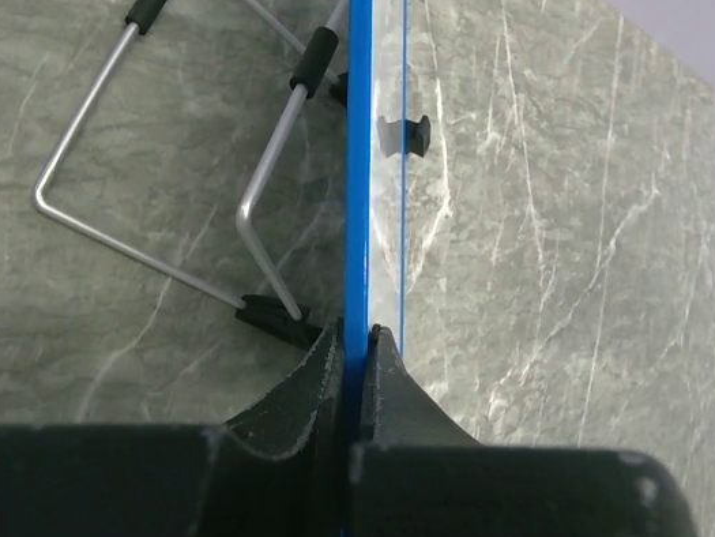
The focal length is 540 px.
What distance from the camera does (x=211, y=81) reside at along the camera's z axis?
285 mm

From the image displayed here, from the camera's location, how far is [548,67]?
0.496m

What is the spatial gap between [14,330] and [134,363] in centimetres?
5.1

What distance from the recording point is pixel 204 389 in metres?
0.274

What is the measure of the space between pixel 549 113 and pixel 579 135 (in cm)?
5.6

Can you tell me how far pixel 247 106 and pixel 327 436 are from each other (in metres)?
0.253

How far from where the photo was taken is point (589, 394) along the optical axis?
51.2 cm

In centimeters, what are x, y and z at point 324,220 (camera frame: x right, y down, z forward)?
(-2.0, -2.9, 32.6)

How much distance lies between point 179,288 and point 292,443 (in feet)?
0.706

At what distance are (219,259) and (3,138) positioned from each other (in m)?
0.106

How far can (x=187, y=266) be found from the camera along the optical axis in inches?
10.70

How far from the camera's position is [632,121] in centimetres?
60.7

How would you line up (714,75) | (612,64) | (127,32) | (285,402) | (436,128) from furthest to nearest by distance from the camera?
(714,75) → (612,64) → (436,128) → (127,32) → (285,402)

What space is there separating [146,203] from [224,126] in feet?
0.199

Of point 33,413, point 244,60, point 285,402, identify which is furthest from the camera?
point 244,60

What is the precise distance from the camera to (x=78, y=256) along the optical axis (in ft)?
0.793

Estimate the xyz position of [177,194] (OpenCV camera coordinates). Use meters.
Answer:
(-0.090, -0.037, 0.271)

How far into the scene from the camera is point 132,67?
0.260m

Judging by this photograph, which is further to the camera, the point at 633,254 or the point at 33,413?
the point at 633,254

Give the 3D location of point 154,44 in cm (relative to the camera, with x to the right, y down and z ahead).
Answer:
(-10.0, -11.1, 26.8)

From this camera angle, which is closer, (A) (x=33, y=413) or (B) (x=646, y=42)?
(A) (x=33, y=413)

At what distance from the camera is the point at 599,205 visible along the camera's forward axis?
546 millimetres

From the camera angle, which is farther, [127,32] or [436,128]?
[436,128]
